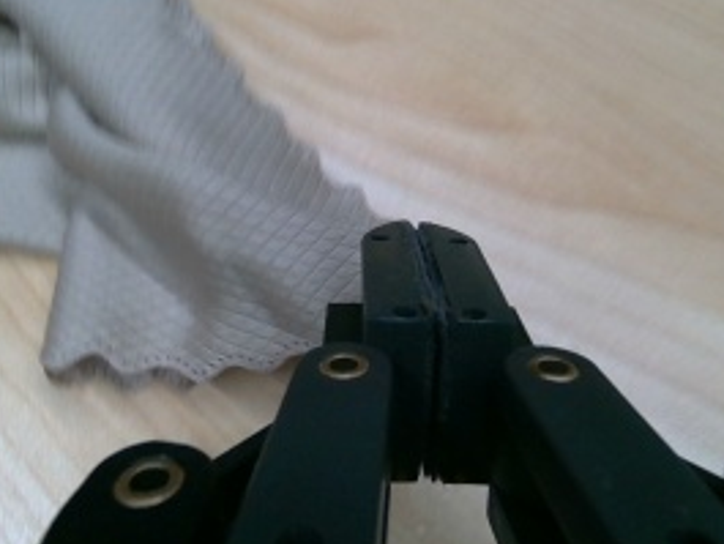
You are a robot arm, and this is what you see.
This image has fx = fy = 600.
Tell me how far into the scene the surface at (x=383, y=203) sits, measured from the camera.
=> Approx. 5.9 in.
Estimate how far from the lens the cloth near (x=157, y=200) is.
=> Approx. 4.4 in.
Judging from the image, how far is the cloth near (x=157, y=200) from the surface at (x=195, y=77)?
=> Approx. 1.5 in.
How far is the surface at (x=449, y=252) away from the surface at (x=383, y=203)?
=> Approx. 2.2 in.
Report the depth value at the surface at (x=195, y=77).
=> Approx. 5.2 in.
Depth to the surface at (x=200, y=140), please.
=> Approx. 4.8 in.
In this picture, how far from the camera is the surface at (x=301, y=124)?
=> Approx. 6.2 in.
